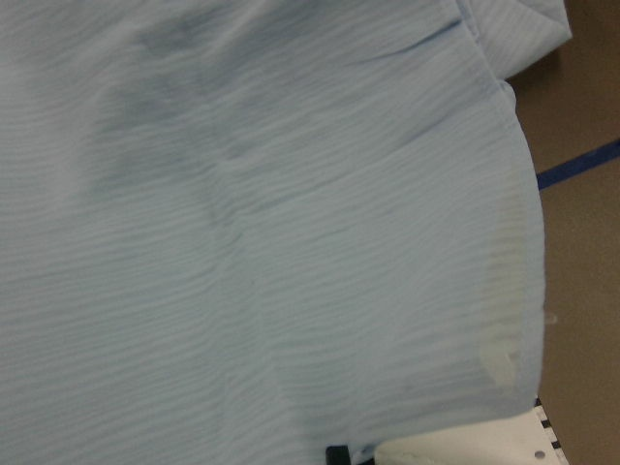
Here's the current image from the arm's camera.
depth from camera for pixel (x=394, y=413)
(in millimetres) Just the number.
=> 206
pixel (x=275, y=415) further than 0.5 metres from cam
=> No
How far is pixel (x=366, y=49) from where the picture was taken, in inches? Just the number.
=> 10.0
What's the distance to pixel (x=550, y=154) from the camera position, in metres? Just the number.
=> 0.252
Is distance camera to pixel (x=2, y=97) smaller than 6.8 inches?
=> No
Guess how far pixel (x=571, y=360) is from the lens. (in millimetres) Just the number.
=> 278
